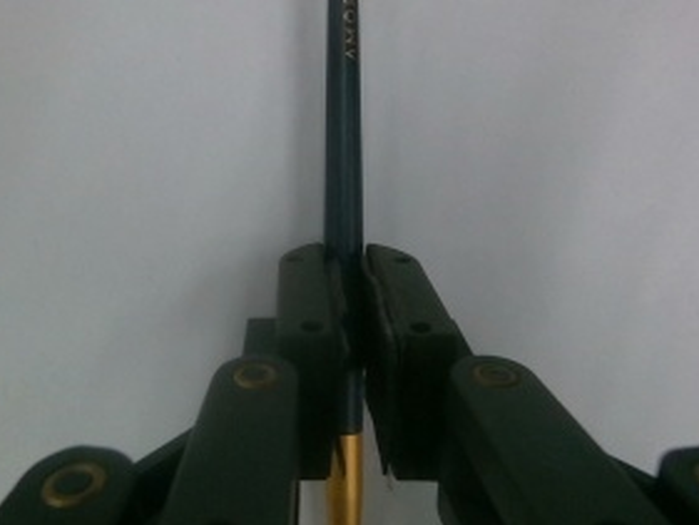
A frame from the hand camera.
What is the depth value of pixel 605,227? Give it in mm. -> Somewhere near 129 mm.
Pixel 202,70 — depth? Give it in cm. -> Looks like 10.9 cm.
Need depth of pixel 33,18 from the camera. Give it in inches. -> I'd estimate 4.0 in.
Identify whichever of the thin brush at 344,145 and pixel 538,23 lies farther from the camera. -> I think pixel 538,23.
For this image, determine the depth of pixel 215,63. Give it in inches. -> Looks like 4.3 in.
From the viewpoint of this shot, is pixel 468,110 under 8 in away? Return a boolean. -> True
